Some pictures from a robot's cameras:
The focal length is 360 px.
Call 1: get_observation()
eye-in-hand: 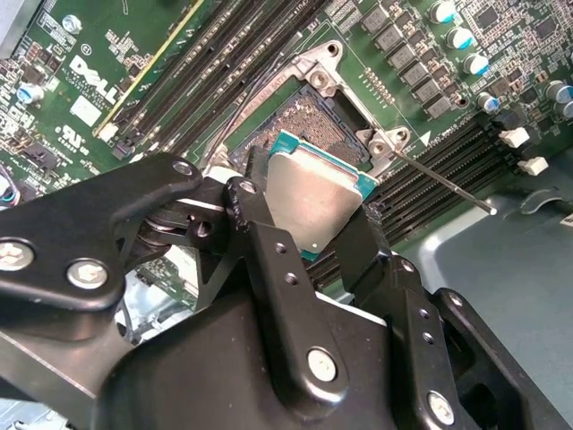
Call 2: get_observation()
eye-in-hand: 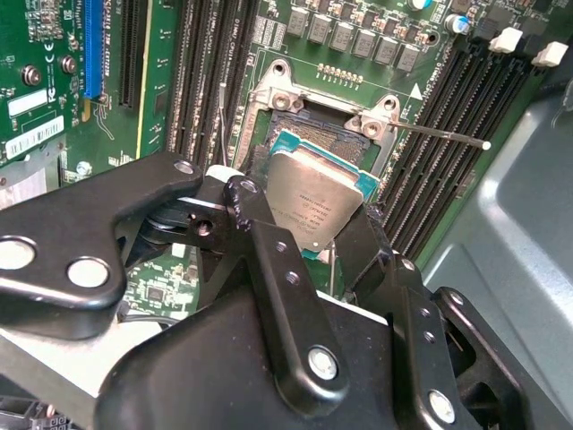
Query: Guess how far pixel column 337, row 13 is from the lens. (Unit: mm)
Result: It's 152 millimeters away.
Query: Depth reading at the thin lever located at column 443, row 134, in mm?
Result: I'd estimate 125 millimeters.
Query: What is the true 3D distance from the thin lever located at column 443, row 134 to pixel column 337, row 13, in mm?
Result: Around 73 millimeters.
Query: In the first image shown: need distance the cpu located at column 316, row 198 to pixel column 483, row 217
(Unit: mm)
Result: 118 millimeters or so.
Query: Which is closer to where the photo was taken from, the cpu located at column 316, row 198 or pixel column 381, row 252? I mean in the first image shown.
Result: Closer: pixel column 381, row 252
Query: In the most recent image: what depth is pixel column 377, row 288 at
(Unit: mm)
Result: It's roughly 111 millimeters from the lens.
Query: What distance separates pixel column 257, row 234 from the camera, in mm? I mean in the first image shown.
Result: 88 millimeters.
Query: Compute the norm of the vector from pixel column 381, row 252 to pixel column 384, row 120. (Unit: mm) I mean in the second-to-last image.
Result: About 89 millimeters.
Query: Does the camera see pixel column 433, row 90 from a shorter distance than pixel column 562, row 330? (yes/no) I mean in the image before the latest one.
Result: No
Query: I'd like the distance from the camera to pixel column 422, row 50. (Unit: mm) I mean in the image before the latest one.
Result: It's about 162 millimeters away.
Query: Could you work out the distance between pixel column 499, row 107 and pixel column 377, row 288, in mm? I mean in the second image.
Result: They're about 119 millimeters apart.
